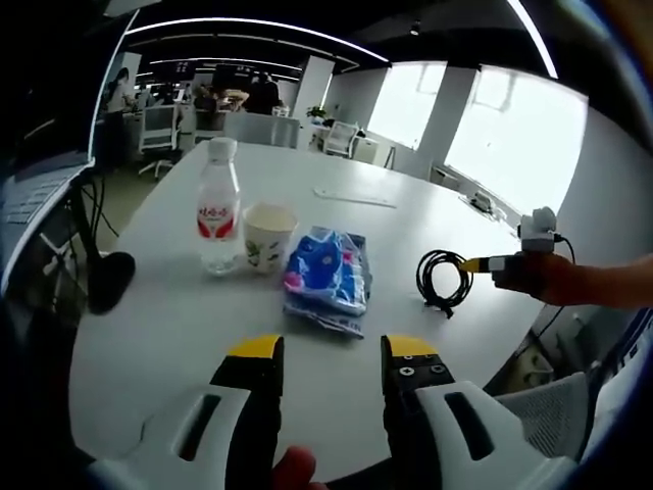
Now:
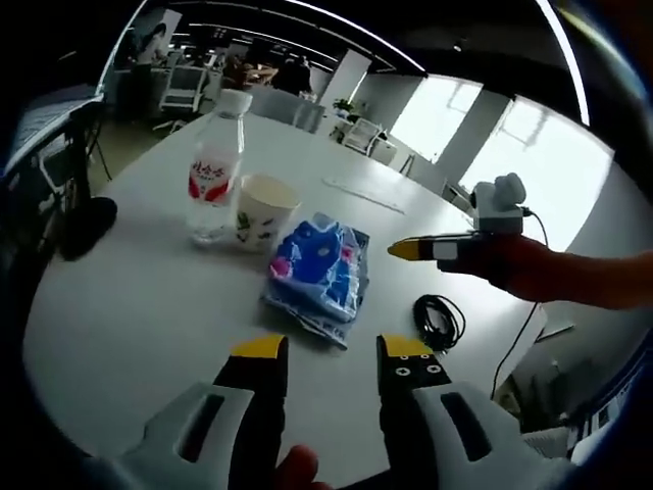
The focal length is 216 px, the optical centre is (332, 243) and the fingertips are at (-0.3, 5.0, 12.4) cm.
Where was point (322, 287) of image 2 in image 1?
[331, 290]
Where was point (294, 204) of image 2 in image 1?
[294, 225]
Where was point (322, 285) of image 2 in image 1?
[331, 288]
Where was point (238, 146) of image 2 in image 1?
[234, 187]
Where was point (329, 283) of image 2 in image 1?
[336, 285]
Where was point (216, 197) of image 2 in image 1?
[225, 233]
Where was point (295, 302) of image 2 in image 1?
[312, 307]
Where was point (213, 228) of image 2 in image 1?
[227, 259]
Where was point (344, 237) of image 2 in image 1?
[342, 243]
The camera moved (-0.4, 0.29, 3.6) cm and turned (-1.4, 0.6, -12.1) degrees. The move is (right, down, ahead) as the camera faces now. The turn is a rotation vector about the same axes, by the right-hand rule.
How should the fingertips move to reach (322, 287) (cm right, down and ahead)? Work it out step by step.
Same point in image 1: (331, 290)
Lens distortion: small
Corrected for the turn = (331, 290) rotated by (1.4, -0.6, 12.1) degrees = (320, 283)
Parallax in y = 283 - 287 = -4 px, too small to triangulate
Estimated depth ~ 21.3 cm
Right of the camera = (x - centre x) * depth / focal length = (322 - 332) * 21.3 / 216 = -1.0 cm
Down from the camera = (y - centre y) * depth / focal length = (287 - 243) * 21.3 / 216 = 4.3 cm
From the fingertips = (right, down, depth) - fingertips = (-1.0, 4.3, 21.3) - (-0.3, 5.0, 12.4) = (-0.7, -0.7, 8.9) cm
Between the fingers? no
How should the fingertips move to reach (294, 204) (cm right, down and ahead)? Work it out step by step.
Same point in image 1: (294, 225)
Lens distortion: small
Corrected for the turn = (294, 225) rotated by (1.4, -0.6, 12.1) degrees = (297, 212)
Parallax in y = 212 - 204 = 8 px, too small to triangulate
Estimated depth ~ 24.2 cm
Right of the camera = (x - centre x) * depth / focal length = (294 - 332) * 24.2 / 216 = -4.3 cm
Down from the camera = (y - centre y) * depth / focal length = (204 - 243) * 24.2 / 216 = -4.4 cm
From the fingertips = (right, down, depth) - fingertips = (-4.3, -4.4, 24.2) - (-0.3, 5.0, 12.4) = (-4.0, -9.4, 11.8) cm
Between the fingers? no
